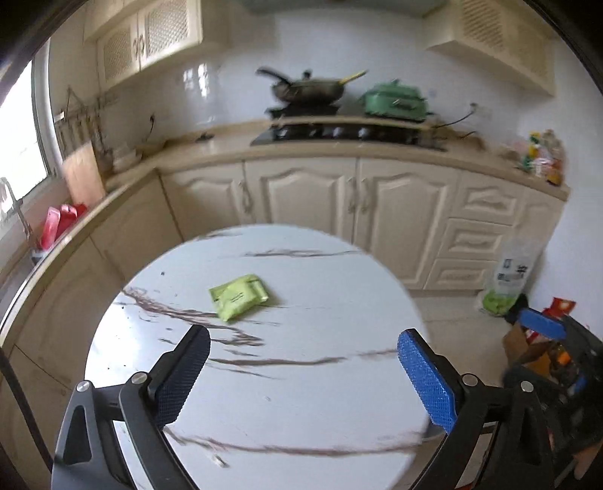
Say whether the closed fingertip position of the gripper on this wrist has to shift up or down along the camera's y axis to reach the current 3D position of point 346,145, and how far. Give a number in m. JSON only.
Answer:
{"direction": "up", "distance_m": 0.457}

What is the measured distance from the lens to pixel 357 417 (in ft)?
0.626

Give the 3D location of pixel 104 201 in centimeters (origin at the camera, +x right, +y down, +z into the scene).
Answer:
(-64.0, -20.1, 54.7)

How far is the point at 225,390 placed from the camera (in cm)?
21.7

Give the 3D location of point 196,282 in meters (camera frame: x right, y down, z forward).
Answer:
(-0.168, 0.030, 0.348)

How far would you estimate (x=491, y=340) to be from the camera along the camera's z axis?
35.14 inches

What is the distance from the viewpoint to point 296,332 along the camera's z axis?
0.898 feet

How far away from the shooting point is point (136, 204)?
26.19 inches

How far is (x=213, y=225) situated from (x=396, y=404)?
1052mm

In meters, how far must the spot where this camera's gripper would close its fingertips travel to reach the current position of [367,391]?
0.142

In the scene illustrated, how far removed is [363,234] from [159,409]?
3.361 ft

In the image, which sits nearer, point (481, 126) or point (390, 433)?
point (390, 433)

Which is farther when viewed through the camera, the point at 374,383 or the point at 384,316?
the point at 384,316

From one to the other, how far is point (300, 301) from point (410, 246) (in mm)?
877

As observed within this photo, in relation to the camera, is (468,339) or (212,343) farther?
(468,339)

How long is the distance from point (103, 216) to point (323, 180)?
2.592ft

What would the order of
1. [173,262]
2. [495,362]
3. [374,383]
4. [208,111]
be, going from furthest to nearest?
[208,111] → [495,362] → [173,262] → [374,383]

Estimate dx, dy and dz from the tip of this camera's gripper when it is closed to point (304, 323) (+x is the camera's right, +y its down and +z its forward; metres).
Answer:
(0.002, 0.039, 0.152)

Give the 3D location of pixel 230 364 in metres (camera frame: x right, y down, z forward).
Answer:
(-0.082, 0.114, 0.242)

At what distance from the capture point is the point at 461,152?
743 millimetres

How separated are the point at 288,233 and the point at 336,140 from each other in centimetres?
56.2

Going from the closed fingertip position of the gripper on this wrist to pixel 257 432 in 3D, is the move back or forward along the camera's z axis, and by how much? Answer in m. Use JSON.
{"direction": "forward", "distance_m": 0.052}

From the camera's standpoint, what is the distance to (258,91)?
105.5 centimetres

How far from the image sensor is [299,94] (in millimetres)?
793

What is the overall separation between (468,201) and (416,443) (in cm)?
99.7

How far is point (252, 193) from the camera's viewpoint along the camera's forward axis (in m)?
0.933

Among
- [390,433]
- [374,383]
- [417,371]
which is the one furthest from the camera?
[374,383]
